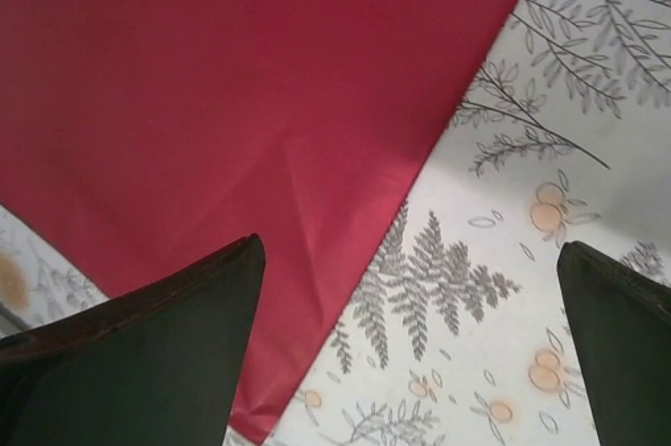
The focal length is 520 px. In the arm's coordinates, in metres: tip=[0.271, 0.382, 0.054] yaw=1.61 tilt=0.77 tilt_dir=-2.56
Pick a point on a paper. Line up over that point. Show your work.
Paper: pixel (227, 42)
Where the gripper would land: (458, 217)
Offset right in the image ≈ -0.098 m
Offset up in the image ≈ 0.061 m
Image right, in the arm's axes = (cos(yaw), sin(yaw)) = (cos(1.61), sin(1.61)) = (-0.039, 0.999)
Image up, in the arm's axes = (-sin(yaw), cos(yaw)) = (-0.999, -0.039)
Move = offset right × image right + offset up × image up = -0.098 × (-0.039, 0.999) + 0.061 × (-0.999, -0.039) = (-0.057, -0.100) m
Target = tip + move = (0.271, 0.382) + (-0.057, -0.100) = (0.214, 0.282) m
Distance to move = √((-0.057)² + (-0.100)²) = 0.115 m
Lined up to begin with (within 0.02 m)? 0.115 ≥ 0.02, so no
